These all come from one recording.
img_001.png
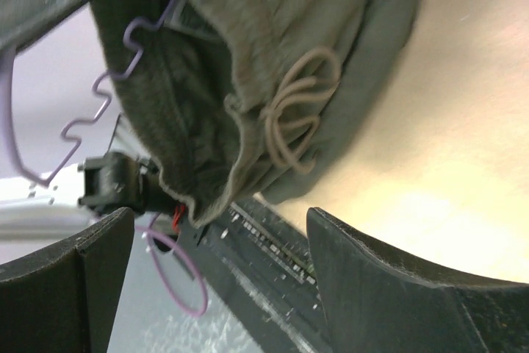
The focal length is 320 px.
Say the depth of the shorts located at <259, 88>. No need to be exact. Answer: The shorts located at <259, 88> sit 22 cm from the camera.
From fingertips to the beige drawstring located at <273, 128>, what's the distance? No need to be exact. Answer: From the fingertips, the distance to the beige drawstring located at <273, 128> comes to 12 cm.
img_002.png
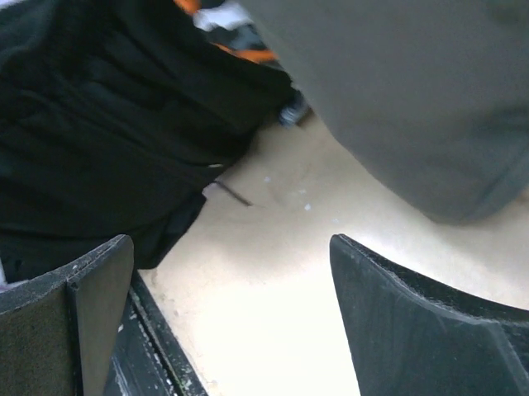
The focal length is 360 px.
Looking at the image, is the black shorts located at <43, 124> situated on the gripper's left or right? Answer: Relative to the gripper, the black shorts located at <43, 124> are on the left.
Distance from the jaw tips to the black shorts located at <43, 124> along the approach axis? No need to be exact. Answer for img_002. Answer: The forward distance from the fingertips along the gripper's axis to the black shorts located at <43, 124> is 15 cm.
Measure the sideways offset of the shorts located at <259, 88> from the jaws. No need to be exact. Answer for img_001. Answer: The left-right offset of the shorts located at <259, 88> with respect to the end effector is 3 cm right.
